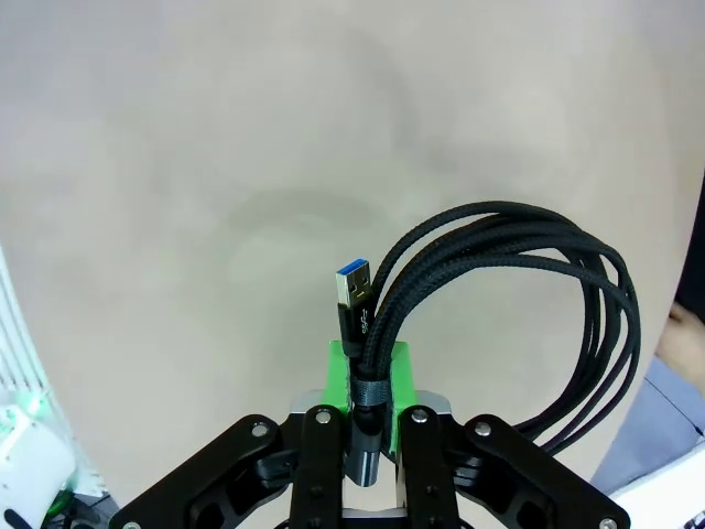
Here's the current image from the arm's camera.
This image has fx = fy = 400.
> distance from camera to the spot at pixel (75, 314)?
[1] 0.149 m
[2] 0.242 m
2
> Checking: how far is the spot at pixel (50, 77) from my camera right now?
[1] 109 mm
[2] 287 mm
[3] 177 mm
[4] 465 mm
3
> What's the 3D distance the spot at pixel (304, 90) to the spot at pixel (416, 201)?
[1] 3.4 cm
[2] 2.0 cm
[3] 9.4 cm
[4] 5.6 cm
3
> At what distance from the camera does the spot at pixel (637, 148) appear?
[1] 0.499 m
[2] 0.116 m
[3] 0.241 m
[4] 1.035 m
3
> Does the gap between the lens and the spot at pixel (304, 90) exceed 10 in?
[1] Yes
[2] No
2
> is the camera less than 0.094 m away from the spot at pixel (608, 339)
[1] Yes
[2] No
2
